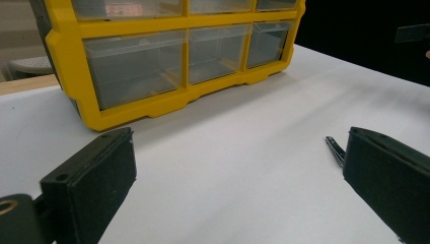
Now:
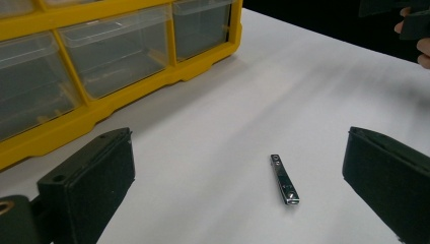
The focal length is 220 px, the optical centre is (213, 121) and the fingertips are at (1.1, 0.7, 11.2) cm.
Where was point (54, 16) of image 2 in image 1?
[190, 20]
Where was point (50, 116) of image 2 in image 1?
[158, 91]
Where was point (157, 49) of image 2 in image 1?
[229, 58]
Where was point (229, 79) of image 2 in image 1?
[283, 87]
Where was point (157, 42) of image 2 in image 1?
[232, 52]
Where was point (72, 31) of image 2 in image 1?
[195, 31]
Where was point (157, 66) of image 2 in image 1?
[229, 70]
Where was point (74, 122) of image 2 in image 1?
[176, 97]
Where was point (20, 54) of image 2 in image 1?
[167, 40]
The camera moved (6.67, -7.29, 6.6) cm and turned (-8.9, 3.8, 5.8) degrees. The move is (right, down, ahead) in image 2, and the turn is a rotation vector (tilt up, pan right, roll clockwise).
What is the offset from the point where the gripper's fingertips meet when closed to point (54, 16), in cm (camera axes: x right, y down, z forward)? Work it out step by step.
Match in image 1: (190, 20)
Lens distortion: small
With the camera's turn undone = (190, 20) rotated by (8.9, -3.8, -5.8) degrees = (159, -22)
Parallax in x = 159 - 54 = 105 px
Pixels from centre = 159 - 213 = -54 px
Depth = (focal length * move right - pixels from centre * move ahead) / parallax = (220 * 6.67 - (-54) * 6.6) / 105 = (1467.4 - (-356.4)) / 105 = 1823.8 / 105 = 17.4 cm
Right of the camera ≈ -12.8 cm
Down from the camera ≈ -8.4 cm
From the fingertips = (right, down, depth) - fingertips = (-12.8, -8.4, 17.4) - (1.1, 0.7, 11.2) = (-13.9, -9.1, 6.2) cm
Would closing now pinch that exact spot? no
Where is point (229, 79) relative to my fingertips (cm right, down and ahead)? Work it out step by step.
Match in image 1: (283, 87)
Lens distortion: small
With the camera's turn undone = (283, 87) rotated by (8.9, -3.8, -5.8) degrees = (264, 45)
Parallax in x = 264 - 229 = 35 px
Pixels from centre = 264 - 213 = 51 px
Depth = (focal length * move right - pixels from centre * move ahead) / parallax = (220 * 6.67 - 51 * 6.6) / 35 = (1467.4 - 336.6) / 35 = 1130.8 / 35 = 32.3 cm
Right of the camera = (x - centre x) * depth / focal length = (229 - 213) * 32.3 / 220 = 2.3 cm
Down from the camera = (y - centre y) * depth / focal length = (79 - 121) * 32.3 / 220 = -6.2 cm
From the fingertips = (right, down, depth) - fingertips = (2.3, -6.2, 32.3) - (1.1, 0.7, 11.2) = (1.2, -6.9, 21.1) cm
Would closing now pinch that exact spot? no
